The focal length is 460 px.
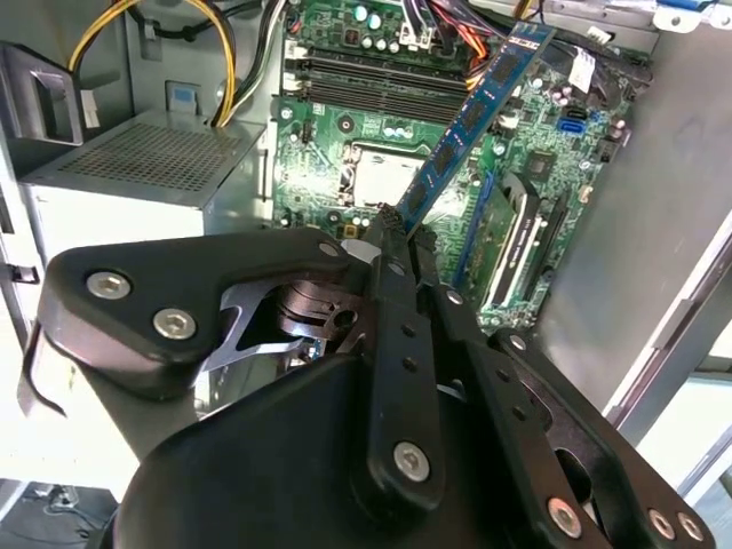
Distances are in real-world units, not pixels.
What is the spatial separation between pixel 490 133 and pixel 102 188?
24.3cm

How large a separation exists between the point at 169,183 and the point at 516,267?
21.9 cm

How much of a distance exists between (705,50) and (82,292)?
1.077 feet

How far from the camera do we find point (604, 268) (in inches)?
12.82

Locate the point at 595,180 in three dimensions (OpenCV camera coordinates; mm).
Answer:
(176, -70, 343)

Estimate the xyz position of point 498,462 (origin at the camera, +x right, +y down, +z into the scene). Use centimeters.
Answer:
(2.2, 3.1, 7.4)

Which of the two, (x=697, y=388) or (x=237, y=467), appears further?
(x=697, y=388)

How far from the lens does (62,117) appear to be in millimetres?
192

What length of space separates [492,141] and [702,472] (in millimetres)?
465

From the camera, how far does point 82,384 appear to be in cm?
7.1

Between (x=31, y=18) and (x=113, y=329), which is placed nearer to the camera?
(x=113, y=329)

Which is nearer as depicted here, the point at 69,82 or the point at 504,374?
the point at 504,374

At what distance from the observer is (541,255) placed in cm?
37.4

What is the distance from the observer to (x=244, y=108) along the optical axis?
12.97 inches

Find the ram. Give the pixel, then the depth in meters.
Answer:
[475, 127], 0.157 meters

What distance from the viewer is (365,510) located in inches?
2.45

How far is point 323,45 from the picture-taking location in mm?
298

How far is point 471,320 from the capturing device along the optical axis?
0.390 feet
